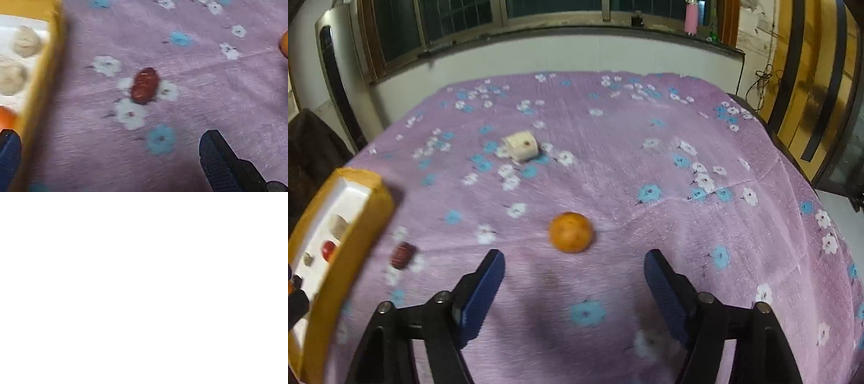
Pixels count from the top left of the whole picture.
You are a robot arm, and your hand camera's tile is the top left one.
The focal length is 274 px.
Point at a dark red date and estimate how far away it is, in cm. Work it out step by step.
Location: (144, 86)
Endpoints: (139, 104), (152, 67)
Apparent span = √((152 − 139)² + (104 − 67)²) = 39 px
True span ≈ 2.9 cm
Depth = focal length × true span ÷ apparent span = 274 × 2.9 ÷ 39 = 20.4 cm
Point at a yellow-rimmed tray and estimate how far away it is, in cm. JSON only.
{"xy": [49, 66], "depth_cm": 18.6}
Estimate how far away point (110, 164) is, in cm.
16.6
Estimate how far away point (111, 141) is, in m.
0.177
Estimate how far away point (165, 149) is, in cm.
17.3
